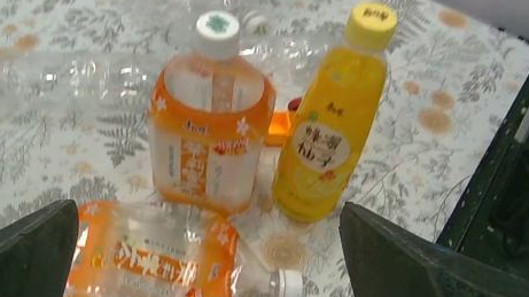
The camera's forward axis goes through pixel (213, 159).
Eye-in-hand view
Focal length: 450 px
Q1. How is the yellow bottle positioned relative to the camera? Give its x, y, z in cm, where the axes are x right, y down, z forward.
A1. (8.8, -3.3, 32.6)

